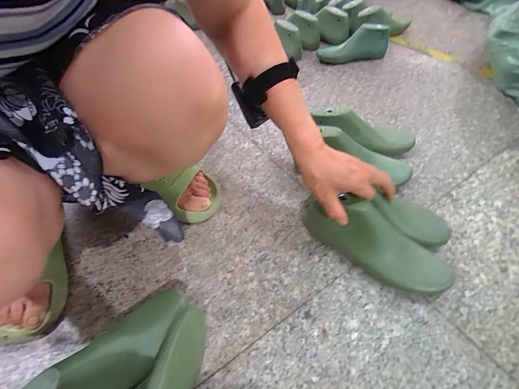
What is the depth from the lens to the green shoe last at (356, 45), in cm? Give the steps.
Opposite edges: (316, 50), (388, 40)
Real span across the view ~ 20.3 cm
Span in the image = sqrt((388 - 316)**2 + (50 - 40)**2) = 73 px
Focal length ~ 280 px
Depth = focal length * real span / span in the image = 280 * 20.3 / 73 = 77.9 cm
